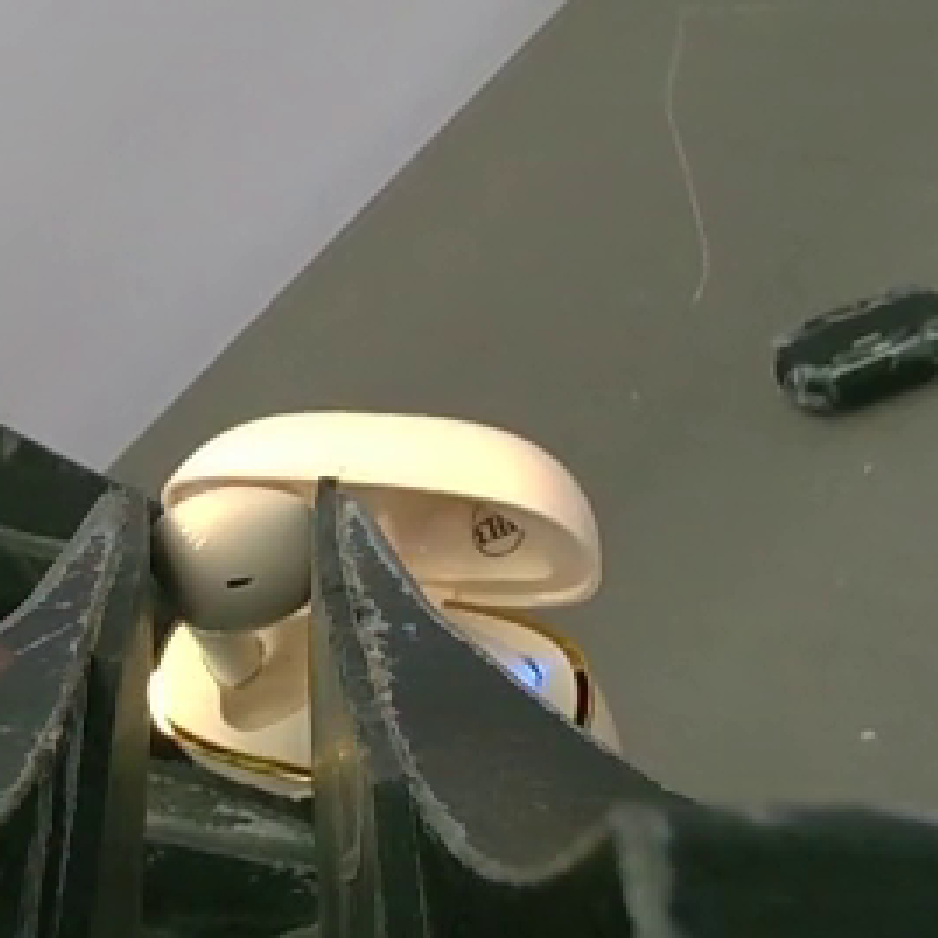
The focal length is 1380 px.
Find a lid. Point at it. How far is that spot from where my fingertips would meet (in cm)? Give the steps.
Where the fingertips would meet: pixel (241, 526), depth ≈ 14.9 cm
Lid: pixel (481, 512), depth ≈ 14.7 cm
Ahead = object depth - fingertip depth = 14.7 - 14.9 = -0.2 cm
Right of the fingertips ≈ 2.6 cm
Down from the fingertips ≈ -0.2 cm
Distance = sqrt(ahead^2 + right^2 + down^2) = sqrt((-0.2)^2 + 2.6^2 + (-0.2)^2) = 2.6 cm
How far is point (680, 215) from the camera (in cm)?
63.7
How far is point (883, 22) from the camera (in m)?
0.663
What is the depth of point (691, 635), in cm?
47.7
